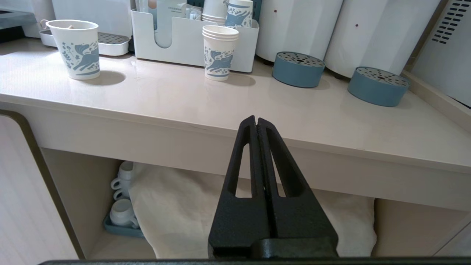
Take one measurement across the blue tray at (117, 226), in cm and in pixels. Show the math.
Physical size ≈ 11.9 cm
Edge pixels: (103, 220), (140, 237)
Apparent size = √((140 − 103)² + (237 − 220)²) = 41 px
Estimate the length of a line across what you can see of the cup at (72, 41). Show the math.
Physical size ≈ 10.7 cm
Edge pixels: (71, 20), (74, 79)
Apparent size = √((74 − 71)² + (79 − 20)²) = 59 px
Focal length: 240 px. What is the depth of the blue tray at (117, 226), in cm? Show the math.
Depth = focal length × physical size / apparent size = 240 × 11.9 / 41 = 69.7 cm
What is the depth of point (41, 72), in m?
0.439
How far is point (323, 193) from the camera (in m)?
0.663
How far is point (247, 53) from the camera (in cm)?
55.3
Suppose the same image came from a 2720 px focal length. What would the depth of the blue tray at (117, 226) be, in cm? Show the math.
Depth = focal length × physical size / apparent size = 2720 × 11.9 / 41 = 789.5 cm
